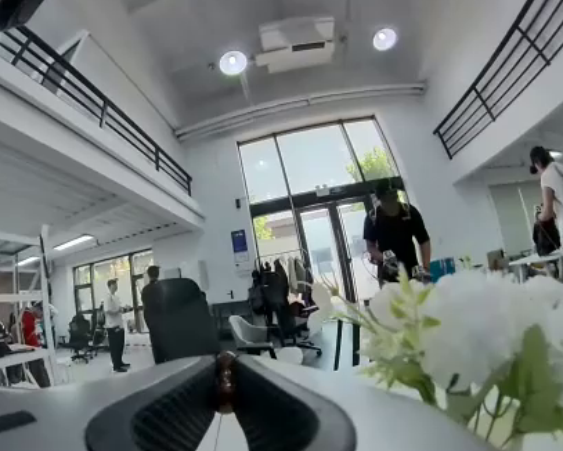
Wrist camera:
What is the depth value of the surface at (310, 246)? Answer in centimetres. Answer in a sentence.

In this image, the depth of the surface at (310, 246) is roughly 446.3 centimetres.

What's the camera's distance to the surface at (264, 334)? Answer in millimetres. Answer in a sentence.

The surface at (264, 334) has a depth from the camera of 1663 millimetres.

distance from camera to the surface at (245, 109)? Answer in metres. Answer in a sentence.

Along the camera's viewing axis, the surface at (245, 109) is 4.506 metres out.

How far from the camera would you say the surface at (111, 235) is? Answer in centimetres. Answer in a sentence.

The surface at (111, 235) appears at a camera distance of 391.5 centimetres.

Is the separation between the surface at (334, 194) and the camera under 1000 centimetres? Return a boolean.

true

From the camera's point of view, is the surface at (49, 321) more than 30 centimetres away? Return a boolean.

true

